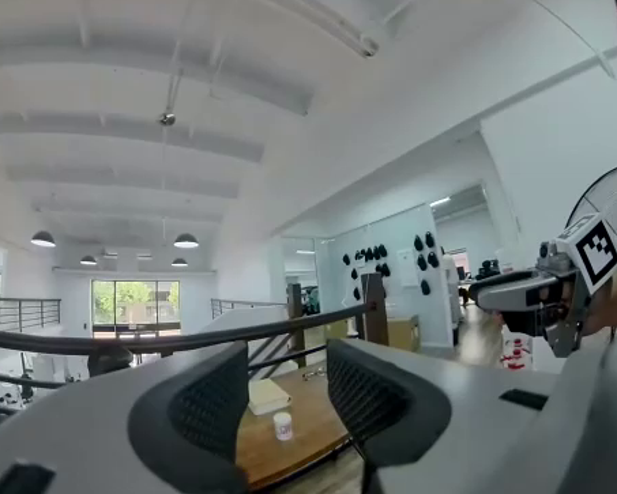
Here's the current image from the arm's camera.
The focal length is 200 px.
Q: Tell me if the spot at x=269, y=108 is beyond 500cm from the camera. Answer yes or no.
A: No
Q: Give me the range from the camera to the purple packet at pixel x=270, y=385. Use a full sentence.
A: I don't see the purple packet anywhere in the frame.
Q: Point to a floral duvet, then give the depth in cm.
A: I can't spot any floral duvet.
